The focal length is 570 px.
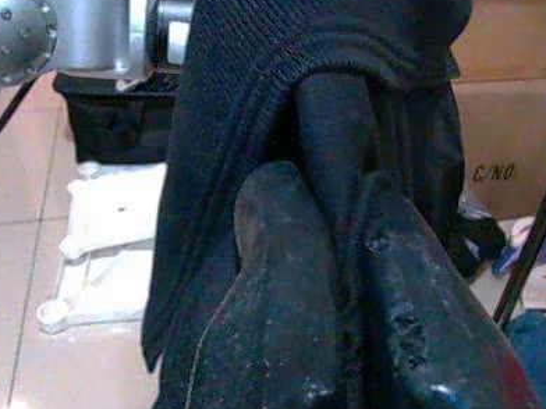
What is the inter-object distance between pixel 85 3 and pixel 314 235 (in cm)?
25.6

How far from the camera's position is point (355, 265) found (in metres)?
0.073

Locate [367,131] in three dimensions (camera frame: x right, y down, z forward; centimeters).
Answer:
(1.6, -1.3, 9.5)

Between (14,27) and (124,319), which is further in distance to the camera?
(124,319)

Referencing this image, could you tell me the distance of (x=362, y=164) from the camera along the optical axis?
0.091 metres

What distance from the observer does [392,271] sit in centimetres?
6.8

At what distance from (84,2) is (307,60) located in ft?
0.738

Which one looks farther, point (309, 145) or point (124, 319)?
point (124, 319)

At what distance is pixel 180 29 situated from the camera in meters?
0.305

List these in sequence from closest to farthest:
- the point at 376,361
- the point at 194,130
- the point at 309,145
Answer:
the point at 376,361 → the point at 309,145 → the point at 194,130

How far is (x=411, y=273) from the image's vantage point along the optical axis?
6.7 centimetres

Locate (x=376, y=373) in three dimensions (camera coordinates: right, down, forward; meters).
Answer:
(0.012, 0.019, 0.063)

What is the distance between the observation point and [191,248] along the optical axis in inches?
4.74

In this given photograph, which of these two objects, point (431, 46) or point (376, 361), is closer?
point (376, 361)

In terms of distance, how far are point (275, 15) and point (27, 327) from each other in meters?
1.133

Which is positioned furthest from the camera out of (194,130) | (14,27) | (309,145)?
(14,27)

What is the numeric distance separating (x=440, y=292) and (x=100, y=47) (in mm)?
271

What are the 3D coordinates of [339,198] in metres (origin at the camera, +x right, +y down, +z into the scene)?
(0.010, -0.001, 0.082)

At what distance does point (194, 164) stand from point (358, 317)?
0.058m

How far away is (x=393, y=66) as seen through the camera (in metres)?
0.111

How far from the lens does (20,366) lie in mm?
1034

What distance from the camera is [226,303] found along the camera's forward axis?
0.221 feet

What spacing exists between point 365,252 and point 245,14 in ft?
0.172
